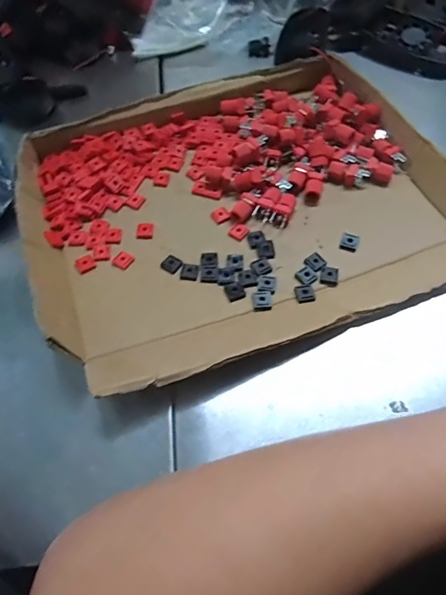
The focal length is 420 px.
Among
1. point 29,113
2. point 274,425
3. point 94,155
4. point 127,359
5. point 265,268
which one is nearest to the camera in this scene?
point 127,359

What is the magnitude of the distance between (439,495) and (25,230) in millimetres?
314

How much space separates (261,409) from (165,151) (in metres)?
0.443

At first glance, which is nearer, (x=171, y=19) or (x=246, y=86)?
(x=246, y=86)

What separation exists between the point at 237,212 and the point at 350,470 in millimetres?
207

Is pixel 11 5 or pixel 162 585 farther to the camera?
pixel 11 5

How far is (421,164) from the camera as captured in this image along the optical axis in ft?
1.157

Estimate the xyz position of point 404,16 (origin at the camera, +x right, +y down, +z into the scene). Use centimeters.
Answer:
(19.6, -30.4, 45.2)

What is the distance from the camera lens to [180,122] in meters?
0.399

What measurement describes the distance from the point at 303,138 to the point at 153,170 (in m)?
0.137

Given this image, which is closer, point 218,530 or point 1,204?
point 218,530

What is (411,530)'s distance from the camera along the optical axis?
7.81 inches

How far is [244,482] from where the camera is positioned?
20.2 cm

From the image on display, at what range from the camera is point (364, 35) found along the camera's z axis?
455mm

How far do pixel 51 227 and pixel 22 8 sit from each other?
31.9 cm

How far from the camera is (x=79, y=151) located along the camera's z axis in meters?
0.376

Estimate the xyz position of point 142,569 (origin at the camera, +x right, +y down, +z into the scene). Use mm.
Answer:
(-34, 115, 177)

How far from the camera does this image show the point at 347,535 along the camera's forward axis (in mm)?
196

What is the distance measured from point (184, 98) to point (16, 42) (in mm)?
230

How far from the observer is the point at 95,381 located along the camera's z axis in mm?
254

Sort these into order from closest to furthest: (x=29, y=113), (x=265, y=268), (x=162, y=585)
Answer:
(x=162, y=585), (x=265, y=268), (x=29, y=113)

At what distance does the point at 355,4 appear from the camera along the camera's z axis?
1.487 ft

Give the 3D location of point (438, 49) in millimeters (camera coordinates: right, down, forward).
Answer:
(232, -267, 450)
